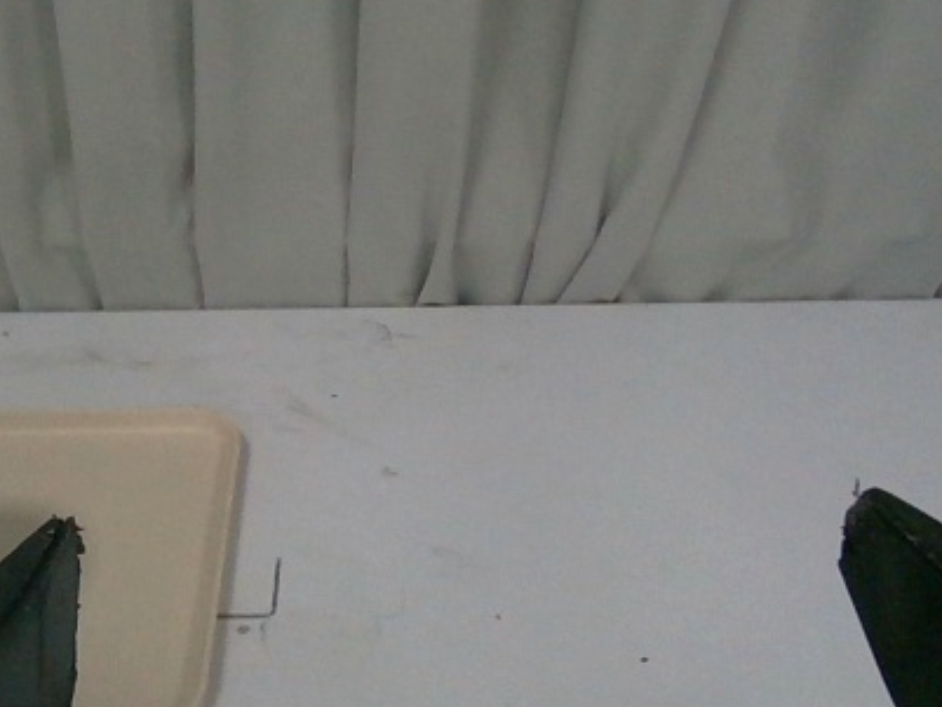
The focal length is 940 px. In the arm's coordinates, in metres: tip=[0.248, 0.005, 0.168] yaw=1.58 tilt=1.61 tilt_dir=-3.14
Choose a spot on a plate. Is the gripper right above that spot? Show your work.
Plate: at (149, 541)
Where the gripper would land: below the picture
Error right in the picture ~ -0.111 m
Error up in the picture ~ 0.283 m
Picture right, in the arm's axes = (cos(yaw), sin(yaw)) = (cos(1.58), sin(1.58)) = (-0.009, 1.000)
Picture up, in the arm's axes = (-sin(yaw), cos(yaw)) = (-1.000, -0.009)
Move = error right * picture right + error up * picture up = -0.111 * (-0.009, 1.000) + 0.283 * (-1.000, -0.009) = (-0.282, -0.114) m
Goal = tip + move = (0.248, 0.005) + (-0.282, -0.114) = (-0.034, -0.109) m
Distance to move = sqrt((-0.282)**2 + (-0.114)**2) = 0.304 m
Lined up (within 0.02 m)? 0.304 >= 0.02, so no
